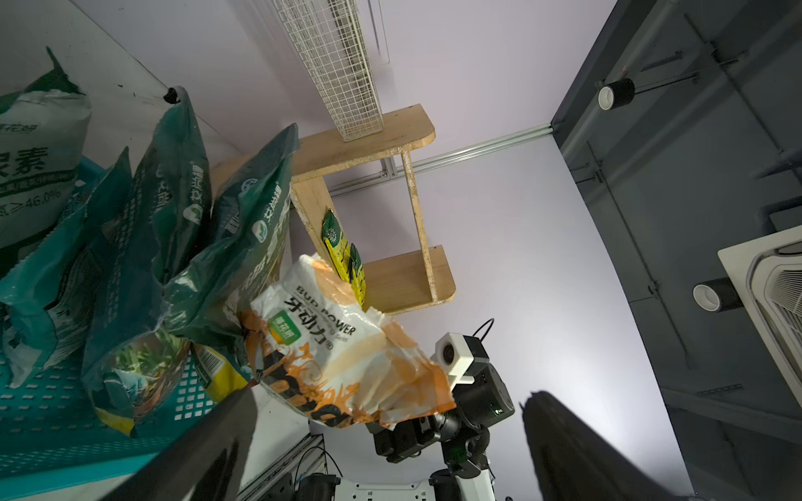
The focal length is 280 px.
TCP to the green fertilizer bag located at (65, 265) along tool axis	122 mm.
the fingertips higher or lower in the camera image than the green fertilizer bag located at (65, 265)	Lower.
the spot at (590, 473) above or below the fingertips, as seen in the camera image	Below.
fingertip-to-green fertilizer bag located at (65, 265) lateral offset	249 mm to the left.
